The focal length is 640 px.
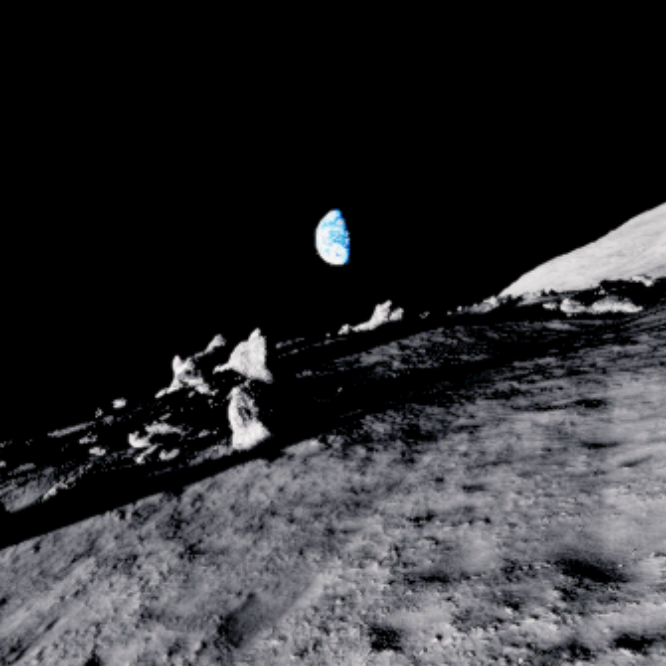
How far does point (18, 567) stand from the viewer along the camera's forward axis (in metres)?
13.2

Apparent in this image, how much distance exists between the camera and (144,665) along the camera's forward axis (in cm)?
710

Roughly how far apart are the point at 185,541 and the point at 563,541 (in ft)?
24.5

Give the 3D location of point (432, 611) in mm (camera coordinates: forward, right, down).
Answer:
(5941, 937, 2687)

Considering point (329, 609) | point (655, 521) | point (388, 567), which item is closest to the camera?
point (655, 521)

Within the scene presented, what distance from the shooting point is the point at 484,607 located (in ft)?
18.5

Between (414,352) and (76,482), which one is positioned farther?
(414,352)

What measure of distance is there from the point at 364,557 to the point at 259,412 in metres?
11.6

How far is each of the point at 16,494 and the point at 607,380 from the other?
662 inches

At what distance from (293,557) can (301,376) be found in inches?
815

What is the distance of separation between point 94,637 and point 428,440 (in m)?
8.24

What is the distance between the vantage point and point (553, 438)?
10806 millimetres

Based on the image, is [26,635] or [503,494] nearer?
[503,494]

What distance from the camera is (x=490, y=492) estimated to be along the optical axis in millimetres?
9037

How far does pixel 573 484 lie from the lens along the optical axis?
26.6 feet

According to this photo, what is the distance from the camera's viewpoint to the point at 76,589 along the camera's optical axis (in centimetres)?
1092

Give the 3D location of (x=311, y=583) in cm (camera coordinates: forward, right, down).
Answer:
(806, -30, 331)

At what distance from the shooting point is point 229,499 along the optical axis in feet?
45.5

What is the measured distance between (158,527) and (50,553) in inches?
108

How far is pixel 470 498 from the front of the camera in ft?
29.8

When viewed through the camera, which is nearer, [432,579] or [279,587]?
[432,579]

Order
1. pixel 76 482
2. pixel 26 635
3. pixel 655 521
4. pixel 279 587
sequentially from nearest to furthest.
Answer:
pixel 655 521
pixel 279 587
pixel 26 635
pixel 76 482

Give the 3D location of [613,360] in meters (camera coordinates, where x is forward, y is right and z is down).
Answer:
(16.47, 7.01, 0.81)
